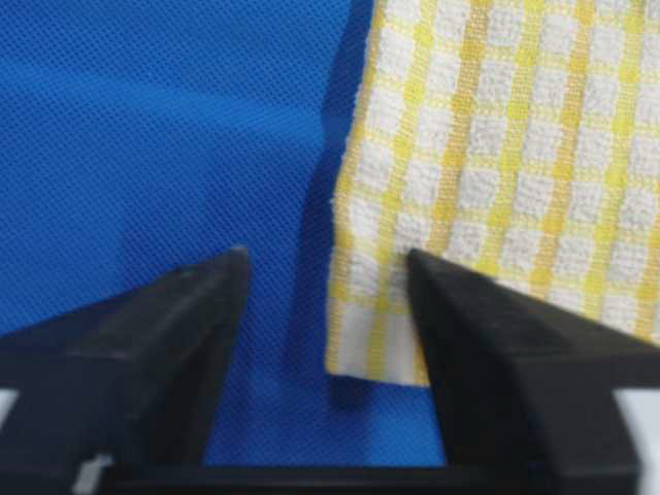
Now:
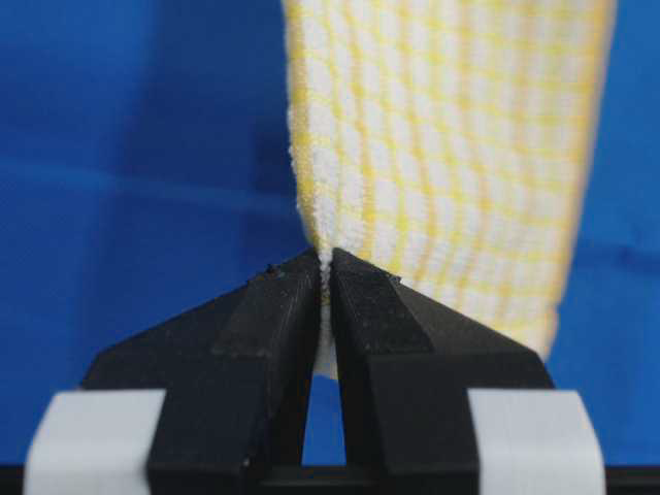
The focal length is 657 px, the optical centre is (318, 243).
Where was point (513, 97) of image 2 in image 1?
out of view
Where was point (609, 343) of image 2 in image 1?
out of view
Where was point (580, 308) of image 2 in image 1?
out of view
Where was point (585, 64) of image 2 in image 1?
out of view
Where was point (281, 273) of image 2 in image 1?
on the gripper
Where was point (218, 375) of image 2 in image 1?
on the gripper
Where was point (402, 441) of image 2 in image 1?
on the gripper
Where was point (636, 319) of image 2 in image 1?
out of view
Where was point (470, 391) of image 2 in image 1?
on the gripper
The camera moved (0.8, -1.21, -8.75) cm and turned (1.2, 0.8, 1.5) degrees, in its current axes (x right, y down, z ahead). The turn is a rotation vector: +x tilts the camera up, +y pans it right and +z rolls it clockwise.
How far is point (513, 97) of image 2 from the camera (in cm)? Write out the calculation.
Match in image 1: out of view, so can't triangulate
Depth ~ 24.4 cm
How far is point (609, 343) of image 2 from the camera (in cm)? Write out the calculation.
Match in image 1: out of view, so can't triangulate
Depth ~ 25.8 cm
